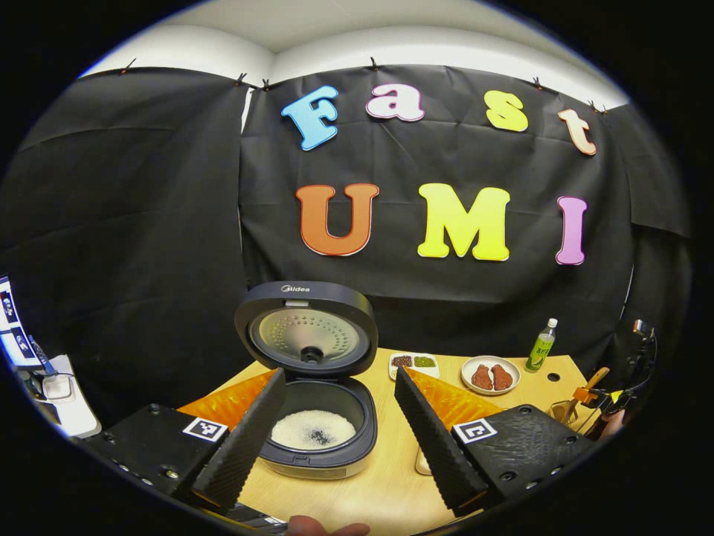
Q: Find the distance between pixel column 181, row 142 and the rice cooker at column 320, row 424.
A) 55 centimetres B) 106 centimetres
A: B)
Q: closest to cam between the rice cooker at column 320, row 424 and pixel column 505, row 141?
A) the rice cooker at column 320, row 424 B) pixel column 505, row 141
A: A)
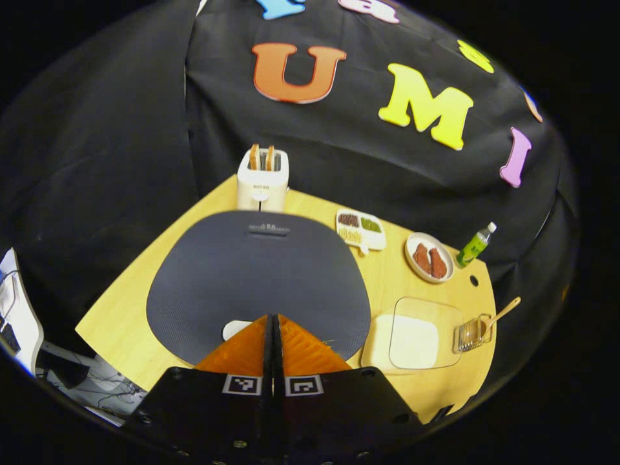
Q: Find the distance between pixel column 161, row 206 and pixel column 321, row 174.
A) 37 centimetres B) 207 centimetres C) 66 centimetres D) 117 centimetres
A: C)
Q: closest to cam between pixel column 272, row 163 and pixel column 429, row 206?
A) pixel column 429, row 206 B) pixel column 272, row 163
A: B)
